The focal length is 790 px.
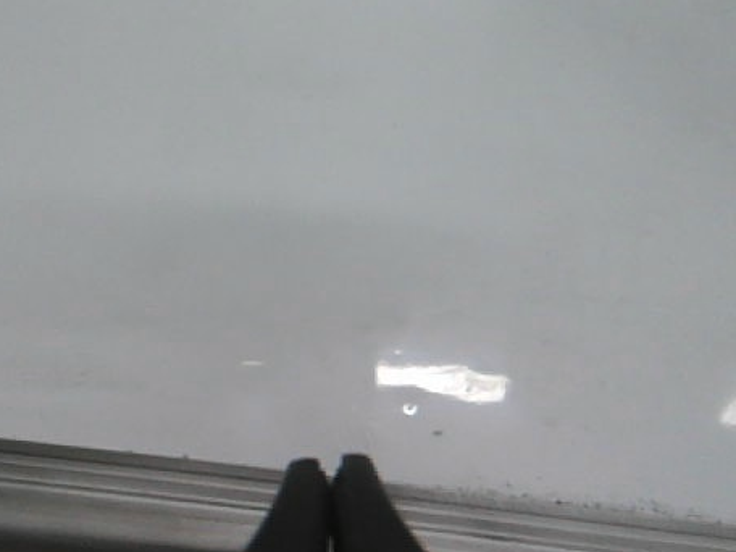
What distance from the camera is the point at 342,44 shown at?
0.190 m

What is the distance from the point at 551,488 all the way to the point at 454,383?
0.109 ft

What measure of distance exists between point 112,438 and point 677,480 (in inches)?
5.18

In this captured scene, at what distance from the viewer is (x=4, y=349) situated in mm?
182

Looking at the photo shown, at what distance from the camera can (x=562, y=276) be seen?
0.633 ft

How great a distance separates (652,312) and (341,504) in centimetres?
12.3

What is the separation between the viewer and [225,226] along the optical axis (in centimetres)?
18.9

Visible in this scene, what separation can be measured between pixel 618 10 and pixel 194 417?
5.44 inches

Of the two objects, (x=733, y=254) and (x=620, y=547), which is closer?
(x=620, y=547)

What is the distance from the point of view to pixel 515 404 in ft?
0.616

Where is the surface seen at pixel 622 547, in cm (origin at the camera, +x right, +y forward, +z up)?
(5.5, 17.3, -5.9)

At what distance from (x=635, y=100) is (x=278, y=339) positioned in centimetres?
10.3

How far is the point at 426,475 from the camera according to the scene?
18.4 centimetres

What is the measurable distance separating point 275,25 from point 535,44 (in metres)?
0.062

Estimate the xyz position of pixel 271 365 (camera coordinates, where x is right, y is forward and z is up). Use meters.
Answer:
(-0.023, 0.188, -0.021)

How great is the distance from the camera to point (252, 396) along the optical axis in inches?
7.35

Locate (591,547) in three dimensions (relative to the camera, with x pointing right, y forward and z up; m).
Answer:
(0.048, 0.173, -0.059)

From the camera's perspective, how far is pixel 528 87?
194 mm

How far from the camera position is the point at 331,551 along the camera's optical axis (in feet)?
0.285
